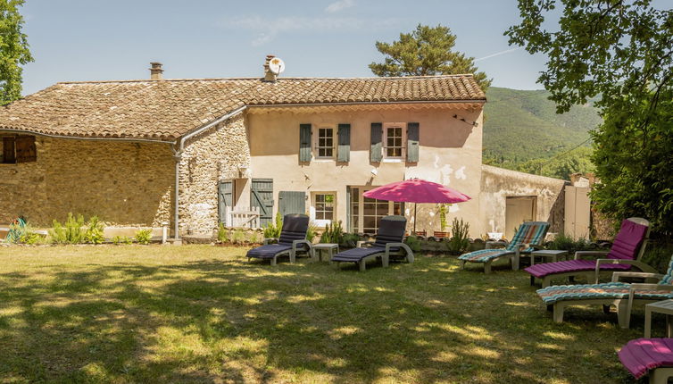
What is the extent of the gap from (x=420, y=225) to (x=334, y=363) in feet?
37.4

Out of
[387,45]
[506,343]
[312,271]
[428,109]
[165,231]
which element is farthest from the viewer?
[387,45]

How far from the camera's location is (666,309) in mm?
4531

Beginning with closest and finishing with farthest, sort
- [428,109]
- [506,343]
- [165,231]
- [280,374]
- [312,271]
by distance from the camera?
[280,374], [506,343], [312,271], [165,231], [428,109]

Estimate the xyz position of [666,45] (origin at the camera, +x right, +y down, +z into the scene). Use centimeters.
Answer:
(500, -223, 762)

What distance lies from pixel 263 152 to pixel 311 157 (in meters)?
1.69

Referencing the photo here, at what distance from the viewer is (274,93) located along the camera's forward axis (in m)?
16.8

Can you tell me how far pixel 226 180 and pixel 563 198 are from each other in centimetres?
1128

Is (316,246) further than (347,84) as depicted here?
No

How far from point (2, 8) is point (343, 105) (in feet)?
41.7

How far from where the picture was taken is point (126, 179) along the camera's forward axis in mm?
14531

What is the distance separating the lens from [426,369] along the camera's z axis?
14.2 ft

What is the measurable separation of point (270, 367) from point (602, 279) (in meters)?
6.66

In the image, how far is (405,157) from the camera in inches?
615

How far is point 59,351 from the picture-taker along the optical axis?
462 centimetres

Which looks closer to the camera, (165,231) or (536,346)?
(536,346)

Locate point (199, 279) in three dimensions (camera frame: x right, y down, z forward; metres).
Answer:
(-2.22, 1.41, 8.15)

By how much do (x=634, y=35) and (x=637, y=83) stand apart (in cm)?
79

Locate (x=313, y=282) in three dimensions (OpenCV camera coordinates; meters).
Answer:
(-0.36, 1.45, 8.02)

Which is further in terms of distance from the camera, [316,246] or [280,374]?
[316,246]

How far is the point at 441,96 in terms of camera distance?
49.1 ft

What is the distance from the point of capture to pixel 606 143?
9.45 m

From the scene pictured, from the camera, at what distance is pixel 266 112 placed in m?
16.5
